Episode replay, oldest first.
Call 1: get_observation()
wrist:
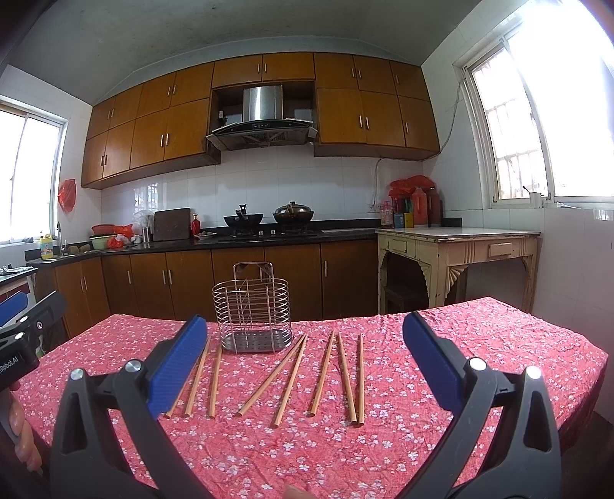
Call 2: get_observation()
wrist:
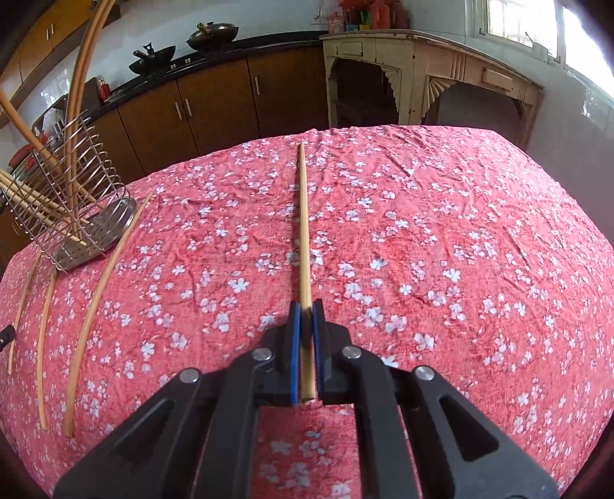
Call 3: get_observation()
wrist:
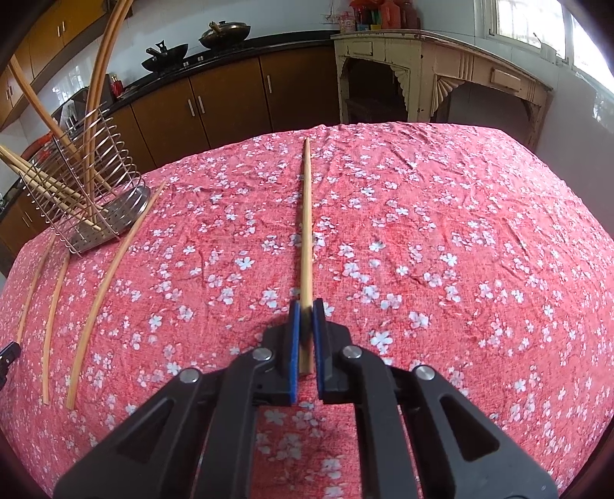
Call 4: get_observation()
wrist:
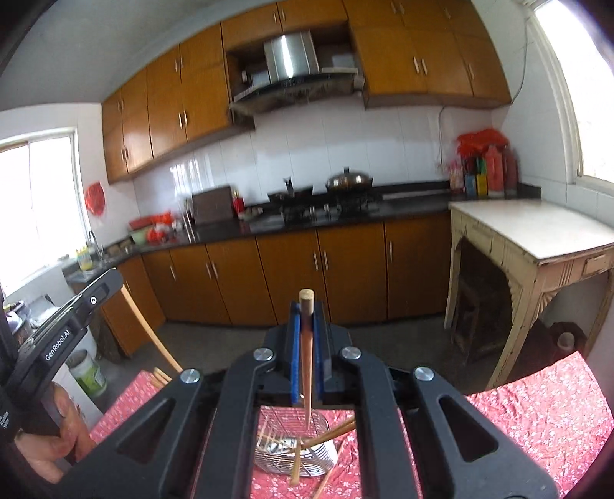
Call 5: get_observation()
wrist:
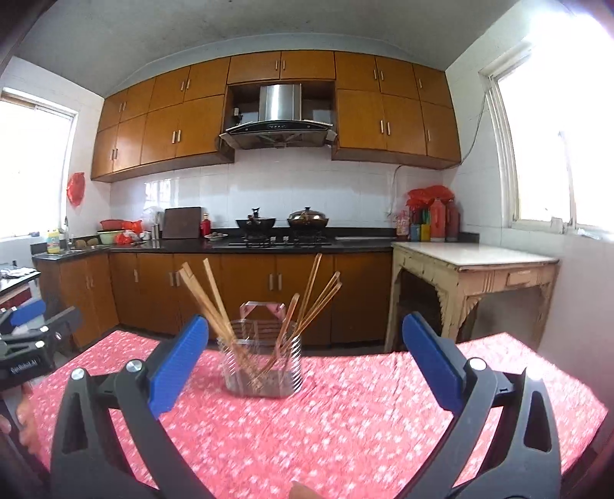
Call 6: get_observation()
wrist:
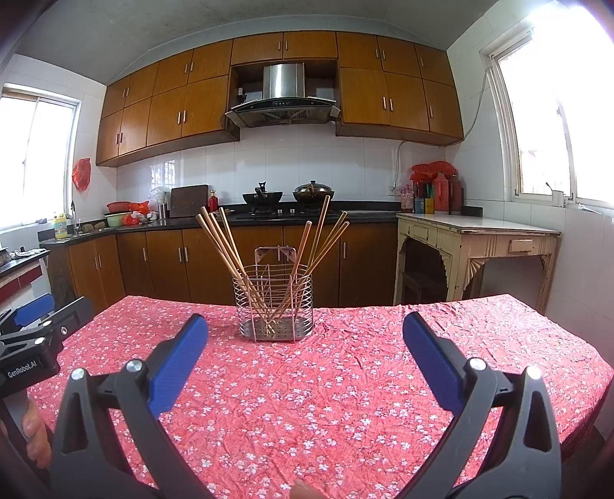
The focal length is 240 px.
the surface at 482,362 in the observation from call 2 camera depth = 0.1 m
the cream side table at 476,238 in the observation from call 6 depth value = 0.7 m
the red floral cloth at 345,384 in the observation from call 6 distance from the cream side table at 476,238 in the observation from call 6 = 0.7 m
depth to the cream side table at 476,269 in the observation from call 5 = 0.7 m
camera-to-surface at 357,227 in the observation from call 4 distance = 1.2 m
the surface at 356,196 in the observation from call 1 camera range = 2.0 m
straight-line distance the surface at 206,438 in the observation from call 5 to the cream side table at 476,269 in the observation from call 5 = 0.9 m
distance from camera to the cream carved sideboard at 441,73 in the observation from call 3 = 0.4 m
